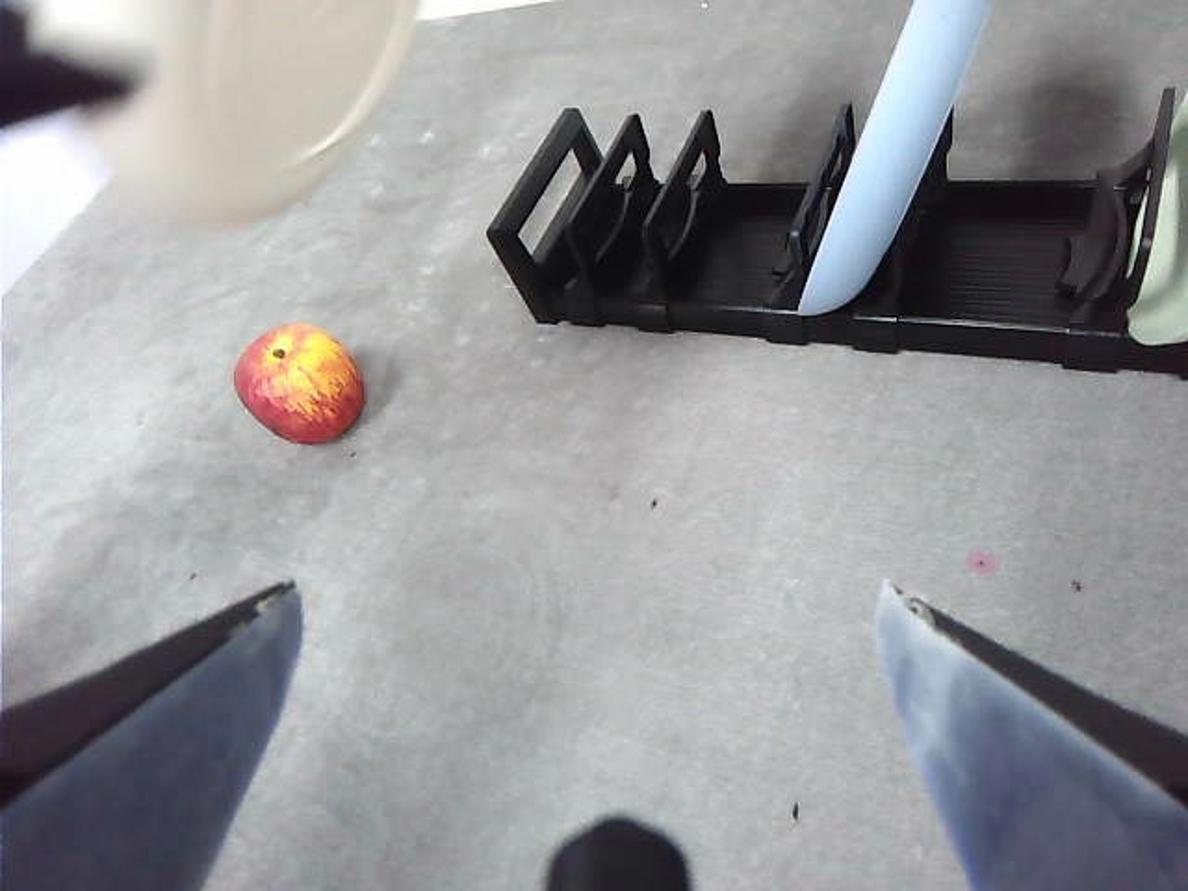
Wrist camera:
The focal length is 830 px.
Q: 0.2m of clearance, enough for the apple? True or false?
A: true
Q: what is distance of the apple to the camera
Answer in meters.
A: about 0.509m
